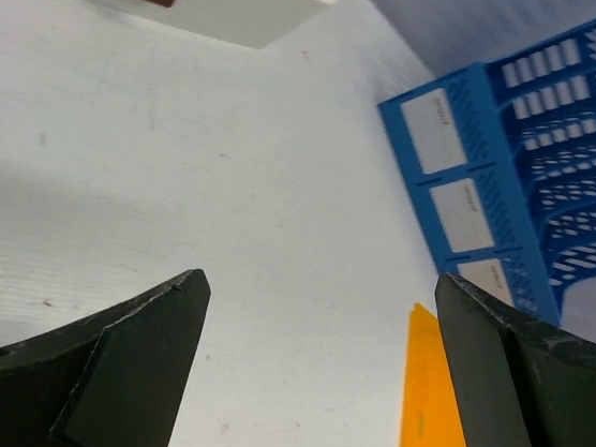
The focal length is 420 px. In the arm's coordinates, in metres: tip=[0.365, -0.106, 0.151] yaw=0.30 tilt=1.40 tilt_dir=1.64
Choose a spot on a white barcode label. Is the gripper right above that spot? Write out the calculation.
White barcode label: at (430, 119)
Where the gripper would land: (128, 322)
Gap right in the picture ≈ 0.260 m
Gap up in the picture ≈ 0.259 m
Picture right, in the arm's axes = (cos(yaw), sin(yaw)) = (cos(0.30), sin(0.30)) = (0.955, 0.296)
Picture up, in the arm's axes = (-sin(yaw), cos(yaw)) = (-0.296, 0.955)
Move = gap right · picture right + gap up · picture up = 0.260 · (0.955, 0.296) + 0.259 · (-0.296, 0.955) = (0.172, 0.324) m
New position = tip + move = (0.365, -0.106) + (0.172, 0.324) = (0.537, 0.218) m
Length of the move = √(0.172² + 0.324²) = 0.367 m
Lined up (within 0.02 m)? 0.367 ≥ 0.02, so no
